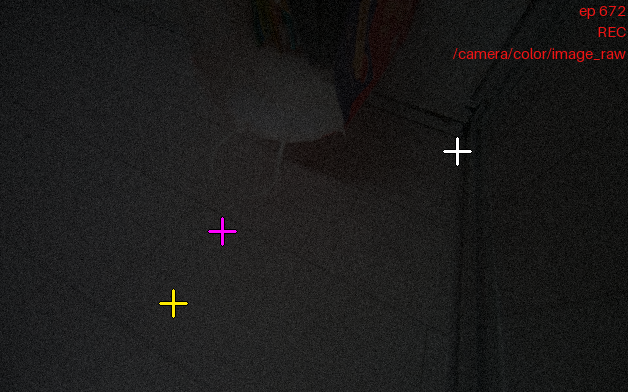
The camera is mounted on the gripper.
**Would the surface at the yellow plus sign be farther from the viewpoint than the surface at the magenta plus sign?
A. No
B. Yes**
A

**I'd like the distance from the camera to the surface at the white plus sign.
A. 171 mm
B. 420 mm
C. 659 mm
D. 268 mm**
B

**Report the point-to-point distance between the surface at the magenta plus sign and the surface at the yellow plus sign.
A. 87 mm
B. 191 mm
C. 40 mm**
A

